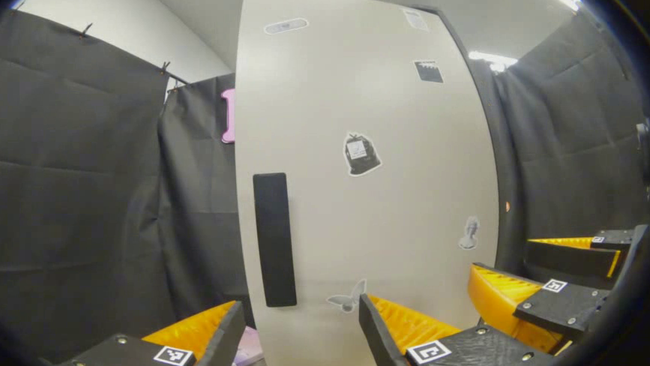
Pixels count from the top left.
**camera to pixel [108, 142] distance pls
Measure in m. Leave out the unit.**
0.707

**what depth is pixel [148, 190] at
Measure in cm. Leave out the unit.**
90.5

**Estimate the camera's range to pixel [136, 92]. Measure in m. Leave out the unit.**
0.858

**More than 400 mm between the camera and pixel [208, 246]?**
yes

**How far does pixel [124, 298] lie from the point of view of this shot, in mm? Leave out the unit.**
639

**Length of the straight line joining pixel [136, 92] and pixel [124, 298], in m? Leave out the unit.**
1.136

